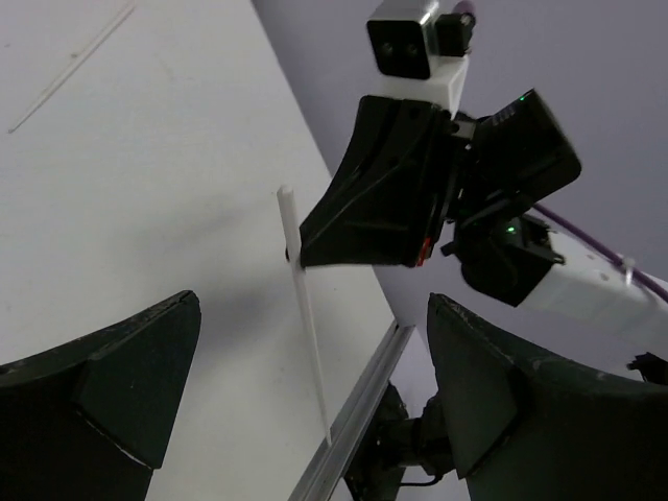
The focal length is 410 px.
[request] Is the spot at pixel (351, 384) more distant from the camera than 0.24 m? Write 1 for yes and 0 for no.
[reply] 1
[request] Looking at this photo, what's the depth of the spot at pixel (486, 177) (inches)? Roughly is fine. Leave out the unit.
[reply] 11
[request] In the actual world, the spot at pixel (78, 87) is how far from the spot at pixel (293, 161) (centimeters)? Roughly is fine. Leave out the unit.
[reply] 32
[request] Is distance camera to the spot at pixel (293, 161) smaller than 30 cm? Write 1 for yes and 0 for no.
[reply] 0
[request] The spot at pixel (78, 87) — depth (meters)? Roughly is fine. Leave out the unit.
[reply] 0.36
